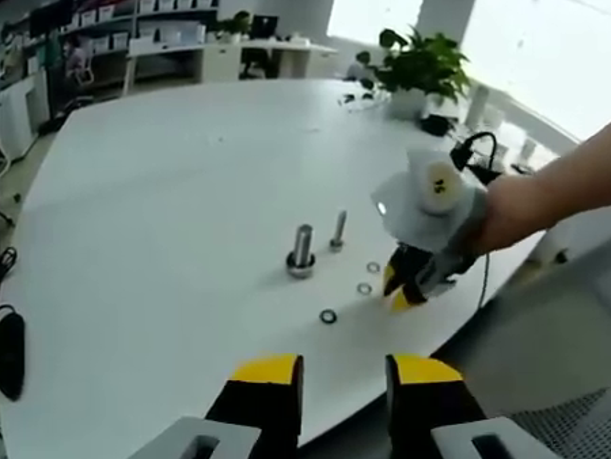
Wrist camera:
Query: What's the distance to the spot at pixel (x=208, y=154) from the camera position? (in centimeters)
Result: 56
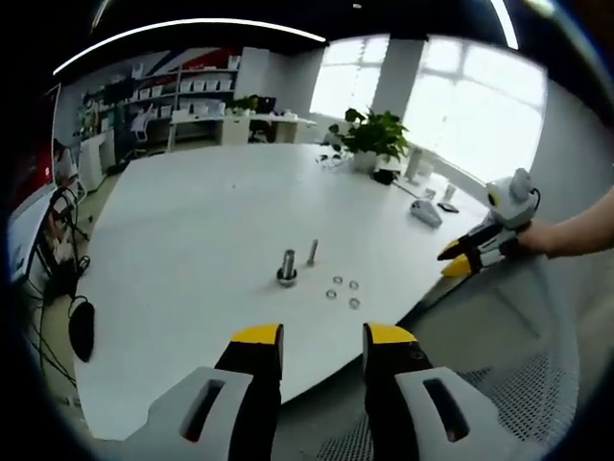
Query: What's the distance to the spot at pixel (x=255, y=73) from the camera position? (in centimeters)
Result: 365
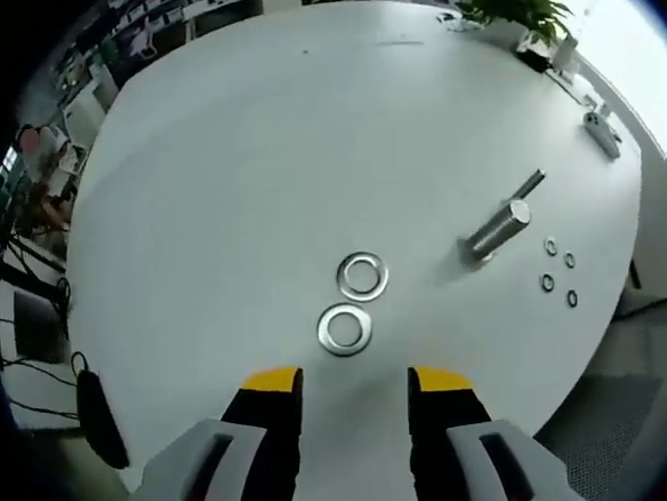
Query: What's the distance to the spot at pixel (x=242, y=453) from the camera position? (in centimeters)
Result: 4
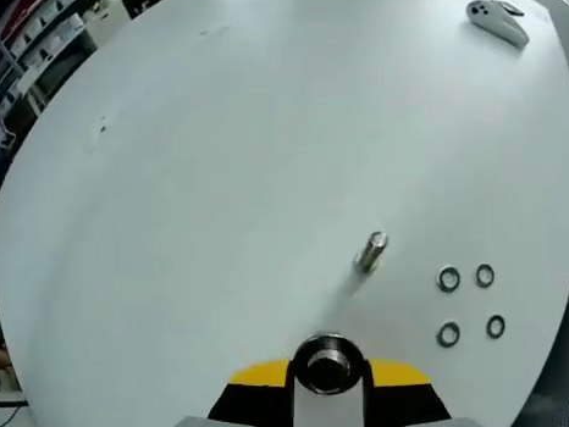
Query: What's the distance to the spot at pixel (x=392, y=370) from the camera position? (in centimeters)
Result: 8
